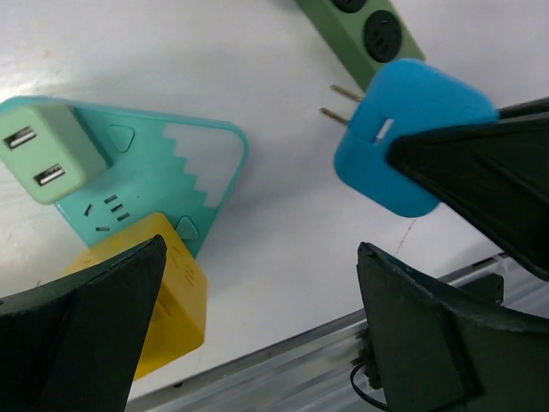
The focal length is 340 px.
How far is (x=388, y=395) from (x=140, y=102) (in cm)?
21.5

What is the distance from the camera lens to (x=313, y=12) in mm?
246

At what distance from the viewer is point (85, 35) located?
0.20m

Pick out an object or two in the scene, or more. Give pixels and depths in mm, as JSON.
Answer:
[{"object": "green power strip", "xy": [369, 34], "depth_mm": 245}, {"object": "yellow cube adapter", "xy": [166, 300], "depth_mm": 154}, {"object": "teal socket block", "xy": [163, 172], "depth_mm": 206}, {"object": "pale green adapter", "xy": [42, 149], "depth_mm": 145}, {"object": "plug", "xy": [429, 99], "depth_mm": 142}]

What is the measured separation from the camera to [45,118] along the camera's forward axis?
0.471 ft

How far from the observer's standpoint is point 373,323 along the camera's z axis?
12.3 centimetres

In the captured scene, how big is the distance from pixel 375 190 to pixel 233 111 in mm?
129

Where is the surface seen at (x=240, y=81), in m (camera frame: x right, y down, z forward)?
(-0.024, -0.093, 0.246)

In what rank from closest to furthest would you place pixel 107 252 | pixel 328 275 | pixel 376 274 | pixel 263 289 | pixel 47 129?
pixel 376 274
pixel 47 129
pixel 107 252
pixel 263 289
pixel 328 275

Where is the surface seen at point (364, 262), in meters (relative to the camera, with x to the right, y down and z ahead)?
(0.037, 0.022, 0.137)

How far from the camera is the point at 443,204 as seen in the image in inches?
13.72

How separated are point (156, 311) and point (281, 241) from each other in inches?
5.66

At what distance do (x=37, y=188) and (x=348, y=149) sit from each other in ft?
0.48

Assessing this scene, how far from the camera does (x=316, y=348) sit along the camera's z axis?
31.6cm

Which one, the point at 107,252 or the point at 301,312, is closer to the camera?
the point at 107,252

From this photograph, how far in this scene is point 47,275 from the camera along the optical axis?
220 mm

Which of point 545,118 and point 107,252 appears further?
point 107,252

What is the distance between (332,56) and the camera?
27.0 cm
